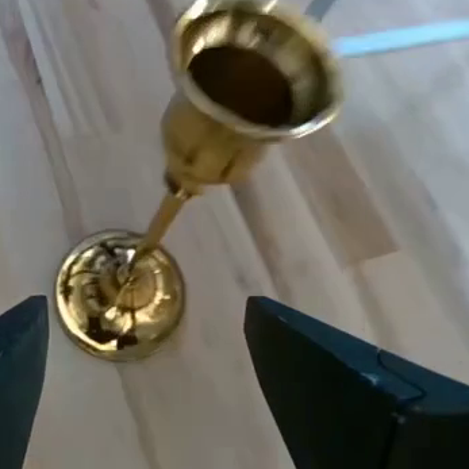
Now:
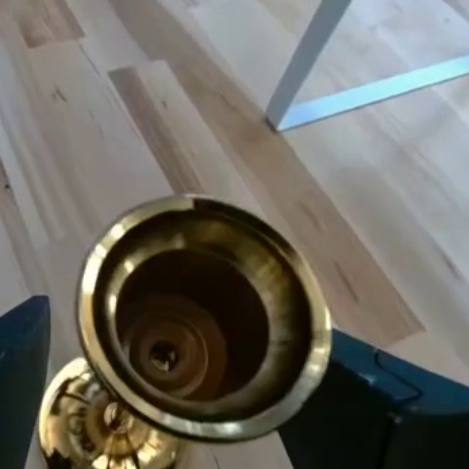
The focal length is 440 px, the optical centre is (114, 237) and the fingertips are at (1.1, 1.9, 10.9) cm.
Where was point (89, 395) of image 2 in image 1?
[97, 266]
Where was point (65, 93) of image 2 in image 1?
[99, 3]
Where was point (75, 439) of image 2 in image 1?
[92, 301]
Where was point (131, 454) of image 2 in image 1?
[132, 310]
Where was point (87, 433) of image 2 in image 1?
[102, 293]
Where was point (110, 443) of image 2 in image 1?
[120, 296]
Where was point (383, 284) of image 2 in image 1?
[369, 210]
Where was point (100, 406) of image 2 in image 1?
[110, 271]
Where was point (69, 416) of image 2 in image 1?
[84, 286]
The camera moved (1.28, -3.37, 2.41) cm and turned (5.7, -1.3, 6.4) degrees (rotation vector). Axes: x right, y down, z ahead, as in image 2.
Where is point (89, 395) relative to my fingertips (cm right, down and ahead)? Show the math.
Match in image 1: (97, 266)
Lens distortion: small
Without the rotation = (97, 266) rotated by (-5.7, 1.3, -6.4) degrees = (113, 311)
Disparity in y = 311 - 395 = -84 px
Pixels from centre = 311 - 237 = 74 px
Depth = (focal length * move down - pixels from centre * move ahead) / disparity = (440 * (-3.37) - 74 * 2.41) / (-84) = (-1482.8 - 178.34) / (-84) = -1661.14 / (-84) = 19.8 cm
Right of the camera = (x - centre x) * depth / focal length = (89 - 114) * 19.8 / 440 = -1.1 cm
Down from the camera = (y - centre y) * depth / focal length = (395 - 237) * 19.8 / 440 = 7.1 cm
Offset = (right, down, depth) - fingertips = (-1.1, 7.1, 19.8) - (1.1, 1.9, 10.9) = (-2.2, 5.2, 8.9) cm
Is that point where the fingertips would close? no
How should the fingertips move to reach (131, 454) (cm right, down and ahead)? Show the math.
Match in image 1: (132, 310)
Lens distortion: small
Without the rotation = (132, 310) rotated by (-5.7, 1.3, -6.4) degrees = (153, 353)
Disparity in y = 353 - 454 = -101 px
Pixels from centre = 353 - 237 = 116 px
Depth = (focal length * move down - pixels from centre * move ahead) / disparity = (440 * (-3.37) - 116 * 2.41) / (-101) = (-1482.8 - 279.56) / (-101) = -1762.36 / (-101) = 17.4 cm
Right of the camera = (x - centre x) * depth / focal length = (131 - 114) * 17.4 / 440 = 0.7 cm
Down from the camera = (y - centre y) * depth / focal length = (454 - 237) * 17.4 / 440 = 8.6 cm
Offset = (right, down, depth) - fingertips = (0.7, 8.6, 17.4) - (1.1, 1.9, 10.9) = (-0.4, 6.7, 6.5) cm
Is that point where the fingertips would close? no
